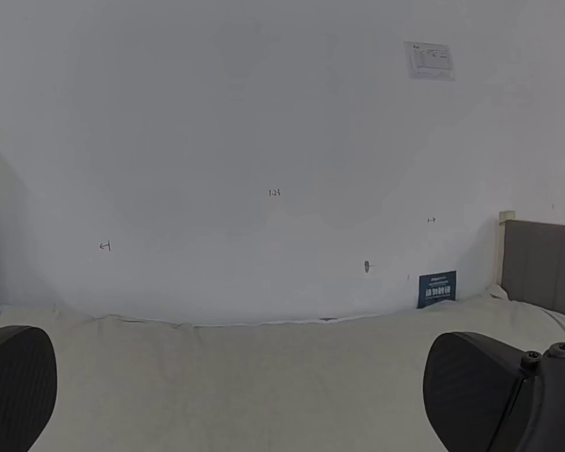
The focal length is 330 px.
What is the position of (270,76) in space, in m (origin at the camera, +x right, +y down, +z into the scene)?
(-0.035, -0.542, 1.116)

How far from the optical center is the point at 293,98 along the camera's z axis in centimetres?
113.3

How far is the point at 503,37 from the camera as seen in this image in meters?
1.173

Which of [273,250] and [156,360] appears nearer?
[156,360]

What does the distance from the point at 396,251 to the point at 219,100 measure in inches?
34.27

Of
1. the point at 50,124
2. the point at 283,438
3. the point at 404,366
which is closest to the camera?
the point at 283,438

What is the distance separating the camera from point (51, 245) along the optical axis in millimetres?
1117

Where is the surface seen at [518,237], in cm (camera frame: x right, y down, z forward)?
(90.5, 8.2, 107.4)

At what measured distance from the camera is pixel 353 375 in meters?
0.779

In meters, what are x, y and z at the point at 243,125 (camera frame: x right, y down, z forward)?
(-0.138, -0.356, 1.129)

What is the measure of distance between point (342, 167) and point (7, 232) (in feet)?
4.694

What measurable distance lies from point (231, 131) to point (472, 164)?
988 mm

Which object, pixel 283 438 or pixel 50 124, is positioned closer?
pixel 283 438

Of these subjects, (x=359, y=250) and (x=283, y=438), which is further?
(x=359, y=250)

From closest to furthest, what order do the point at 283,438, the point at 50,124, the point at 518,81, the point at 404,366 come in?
the point at 283,438
the point at 404,366
the point at 50,124
the point at 518,81

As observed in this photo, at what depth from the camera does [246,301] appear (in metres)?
1.192

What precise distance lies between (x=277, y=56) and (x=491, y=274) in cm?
125.9

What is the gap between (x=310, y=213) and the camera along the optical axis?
1181 mm

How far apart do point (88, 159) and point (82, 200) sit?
0.535ft

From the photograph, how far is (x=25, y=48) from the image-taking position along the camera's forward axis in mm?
1003

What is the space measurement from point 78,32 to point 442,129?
1.568m

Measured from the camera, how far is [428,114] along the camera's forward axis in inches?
46.49

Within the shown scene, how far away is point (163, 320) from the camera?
117.6 cm
